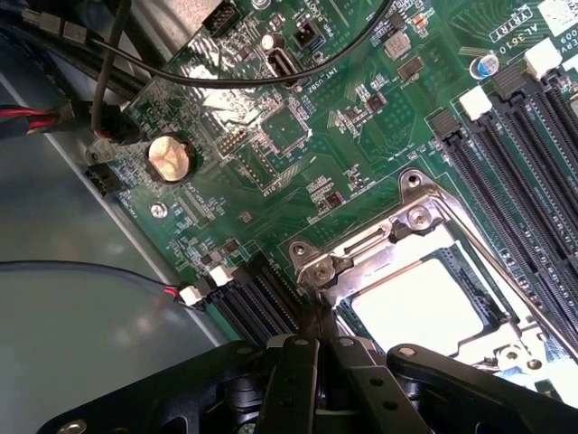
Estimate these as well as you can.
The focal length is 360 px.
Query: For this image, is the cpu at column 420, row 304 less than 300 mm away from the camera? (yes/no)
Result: Yes
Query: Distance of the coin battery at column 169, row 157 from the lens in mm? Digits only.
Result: 156
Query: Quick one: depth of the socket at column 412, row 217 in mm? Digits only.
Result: 137
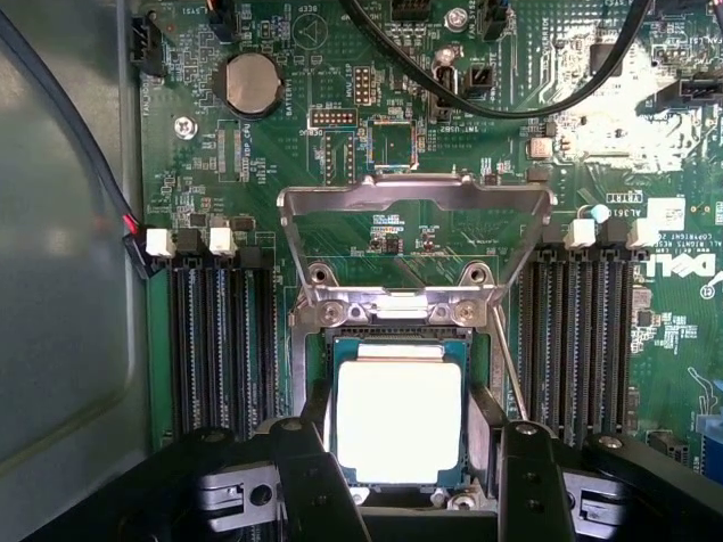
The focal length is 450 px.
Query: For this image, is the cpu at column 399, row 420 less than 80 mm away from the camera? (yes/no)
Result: No
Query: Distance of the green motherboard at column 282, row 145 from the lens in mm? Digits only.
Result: 159
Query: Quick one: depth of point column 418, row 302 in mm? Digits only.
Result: 155
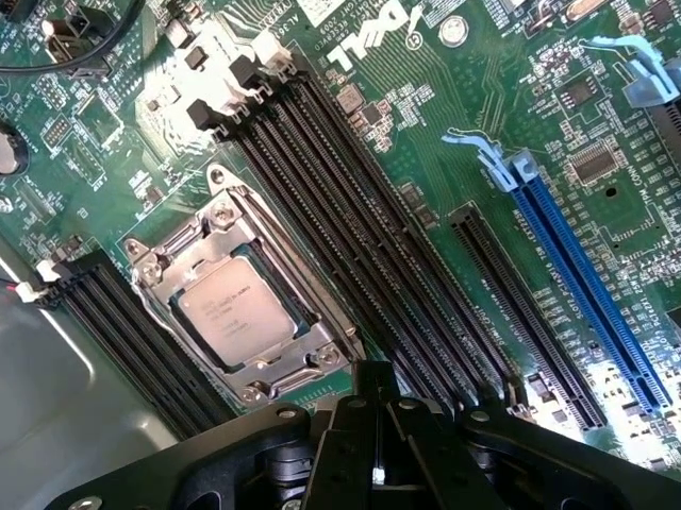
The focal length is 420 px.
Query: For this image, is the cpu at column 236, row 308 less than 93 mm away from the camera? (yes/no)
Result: No
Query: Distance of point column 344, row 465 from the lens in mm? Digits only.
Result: 80
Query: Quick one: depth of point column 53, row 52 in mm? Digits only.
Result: 143
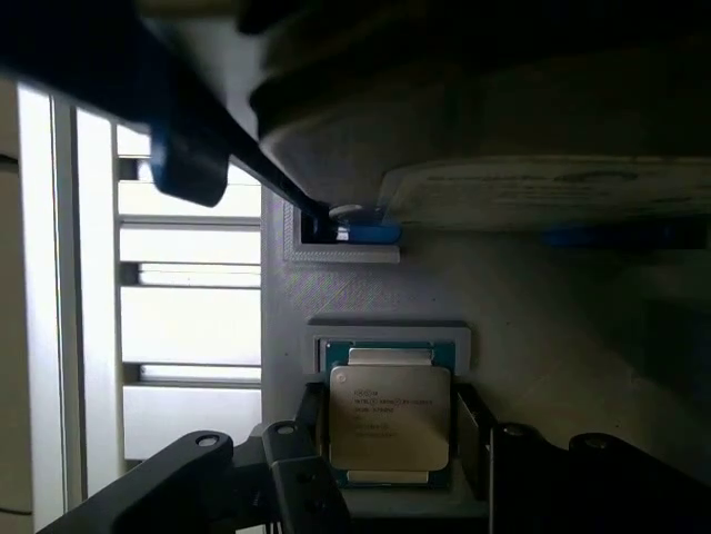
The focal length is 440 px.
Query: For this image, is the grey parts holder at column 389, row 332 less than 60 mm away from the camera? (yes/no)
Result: No
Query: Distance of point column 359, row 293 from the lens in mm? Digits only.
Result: 157
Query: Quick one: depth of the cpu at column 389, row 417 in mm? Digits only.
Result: 140
